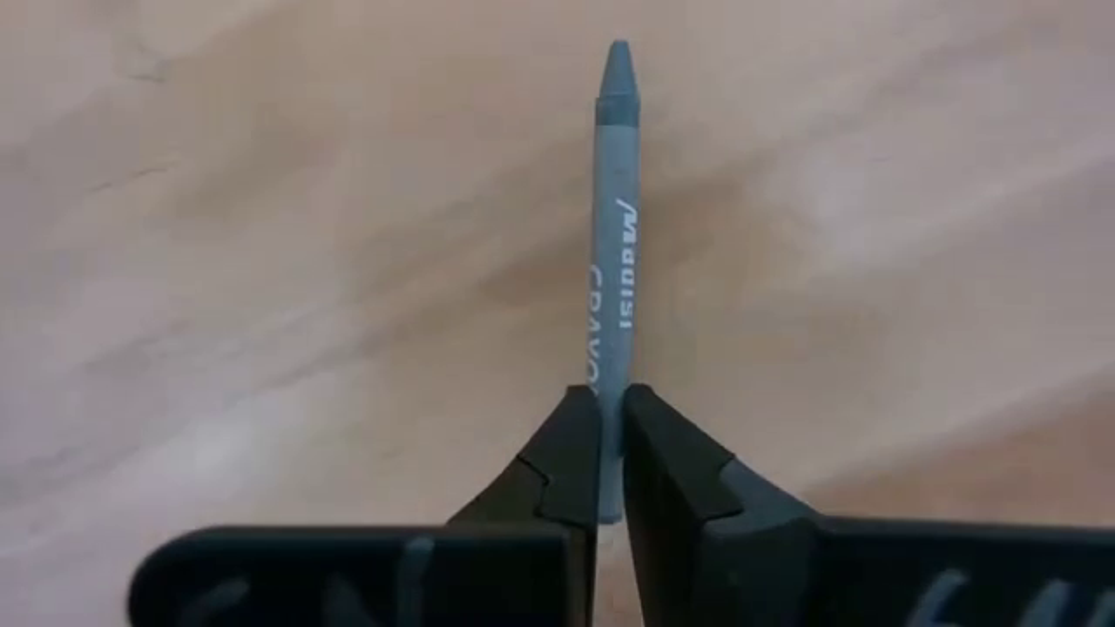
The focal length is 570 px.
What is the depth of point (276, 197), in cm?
11.2
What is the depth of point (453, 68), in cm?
10.6
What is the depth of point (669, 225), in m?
0.111
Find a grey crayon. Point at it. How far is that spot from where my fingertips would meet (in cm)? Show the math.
Where the fingertips would meet: at (613, 417), depth ≈ 11.0 cm
Grey crayon: at (612, 225), depth ≈ 9.4 cm
Forward = object depth - fingertip depth = 9.4 - 11.0 = -1.6 cm
Right of the fingertips ≈ -0.2 cm
Down from the fingertips ≈ -3.5 cm
Distance = sqrt(forward^2 + right^2 + down^2) = sqrt((-1.6)^2 + (-0.2)^2 + (-3.5)^2) = 3.9 cm
